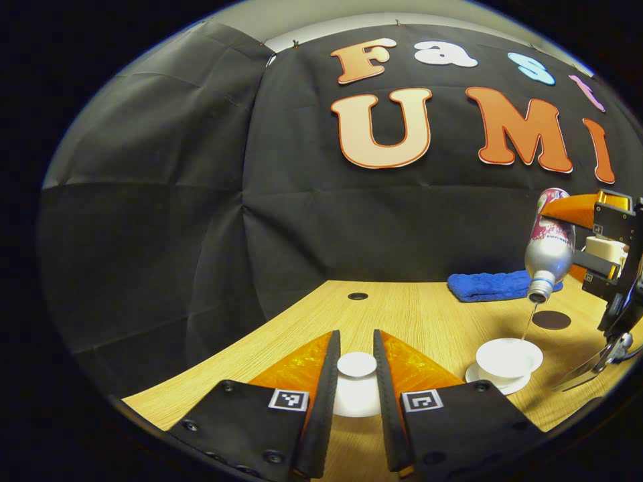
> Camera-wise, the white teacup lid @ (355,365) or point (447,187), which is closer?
white teacup lid @ (355,365)
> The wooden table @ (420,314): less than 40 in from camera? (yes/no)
Yes.
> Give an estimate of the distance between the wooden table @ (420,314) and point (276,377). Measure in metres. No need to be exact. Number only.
0.42
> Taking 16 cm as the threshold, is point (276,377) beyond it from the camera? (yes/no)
No.
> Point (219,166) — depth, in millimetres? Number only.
579
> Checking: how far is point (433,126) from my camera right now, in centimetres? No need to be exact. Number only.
49
